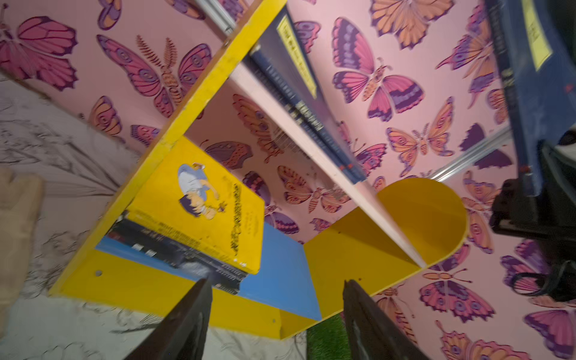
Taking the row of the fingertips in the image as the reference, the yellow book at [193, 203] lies above it.
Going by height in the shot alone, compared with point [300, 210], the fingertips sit lower.
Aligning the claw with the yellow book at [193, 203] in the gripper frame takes 11.8cm left and 7.8cm down.
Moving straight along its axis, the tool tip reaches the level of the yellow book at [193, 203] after 18.7cm.
